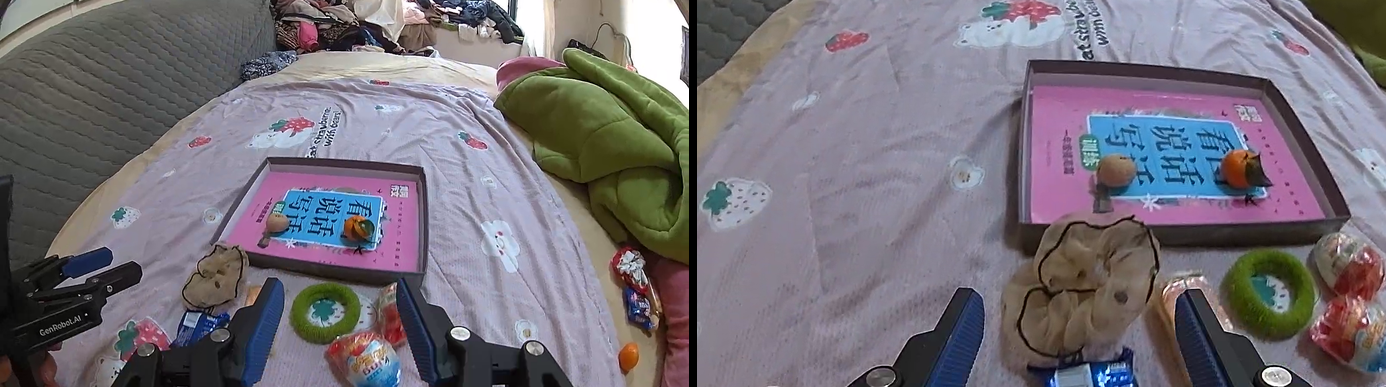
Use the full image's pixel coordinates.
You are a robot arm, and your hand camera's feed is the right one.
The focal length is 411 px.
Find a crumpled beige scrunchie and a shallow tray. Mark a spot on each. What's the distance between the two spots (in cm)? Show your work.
Crumpled beige scrunchie: pixel (1083, 287), depth ≈ 25.1 cm
Shallow tray: pixel (1315, 161), depth ≈ 38.1 cm
Offset in the image plane ≈ 26.1 cm
Depth offset = 38.1 - 25.1 = 13.0 cm
Distance = √(offset in the image plane² + depth offset²) = √(26.1² + 13.0²) = 29.2 cm
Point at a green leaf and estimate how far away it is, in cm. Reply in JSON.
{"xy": [1243, 168], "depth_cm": 35.2}
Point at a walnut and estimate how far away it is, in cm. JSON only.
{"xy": [1115, 172], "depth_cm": 34.2}
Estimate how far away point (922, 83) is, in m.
0.428
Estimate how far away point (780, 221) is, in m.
0.281
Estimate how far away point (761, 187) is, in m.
0.299
